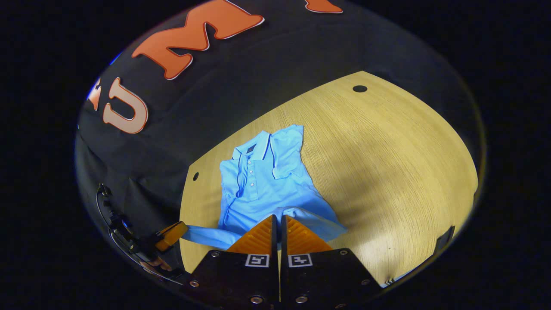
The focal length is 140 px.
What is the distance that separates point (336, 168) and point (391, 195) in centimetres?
13.9

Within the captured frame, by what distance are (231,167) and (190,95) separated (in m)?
0.34

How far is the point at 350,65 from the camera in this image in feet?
1.24

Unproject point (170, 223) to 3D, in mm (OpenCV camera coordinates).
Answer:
(-797, 550, 688)

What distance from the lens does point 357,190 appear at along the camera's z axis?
22.9 cm

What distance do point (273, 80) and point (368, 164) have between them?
427 mm

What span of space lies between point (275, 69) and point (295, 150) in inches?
12.67

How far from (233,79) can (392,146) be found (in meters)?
0.50

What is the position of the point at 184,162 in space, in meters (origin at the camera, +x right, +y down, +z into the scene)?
(-0.543, 0.027, 0.677)

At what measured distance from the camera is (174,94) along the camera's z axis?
0.34 metres

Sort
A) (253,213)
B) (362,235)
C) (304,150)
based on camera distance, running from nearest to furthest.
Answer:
(362,235) < (253,213) < (304,150)

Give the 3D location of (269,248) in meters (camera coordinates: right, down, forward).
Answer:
(-0.005, 0.074, 0.081)

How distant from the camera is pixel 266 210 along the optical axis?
30.7 centimetres

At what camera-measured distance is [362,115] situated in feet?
1.01

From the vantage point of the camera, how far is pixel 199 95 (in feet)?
1.28

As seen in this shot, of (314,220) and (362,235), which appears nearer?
(314,220)

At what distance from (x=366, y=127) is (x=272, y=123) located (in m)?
0.33

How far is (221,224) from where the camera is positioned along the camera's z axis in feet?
1.12

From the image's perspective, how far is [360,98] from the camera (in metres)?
0.34

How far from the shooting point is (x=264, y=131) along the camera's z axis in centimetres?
47.8

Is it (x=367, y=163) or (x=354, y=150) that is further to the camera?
(x=354, y=150)

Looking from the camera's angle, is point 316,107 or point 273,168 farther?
point 316,107

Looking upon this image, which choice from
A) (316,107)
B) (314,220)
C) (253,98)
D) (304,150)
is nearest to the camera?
(314,220)
